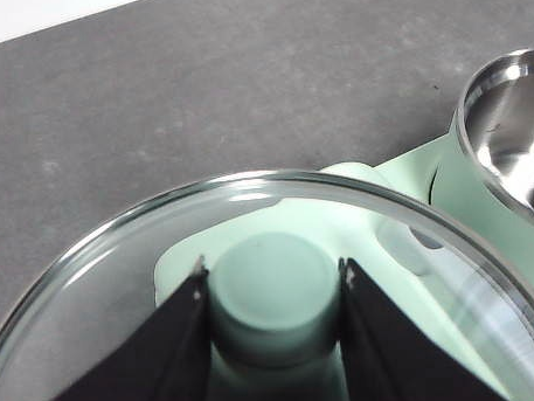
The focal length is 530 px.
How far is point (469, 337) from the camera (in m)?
0.16
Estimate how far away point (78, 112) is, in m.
0.51
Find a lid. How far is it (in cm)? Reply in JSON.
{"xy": [438, 272], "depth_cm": 17.4}
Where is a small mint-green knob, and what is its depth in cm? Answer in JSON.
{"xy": [275, 282], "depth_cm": 11.0}
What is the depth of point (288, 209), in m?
0.19
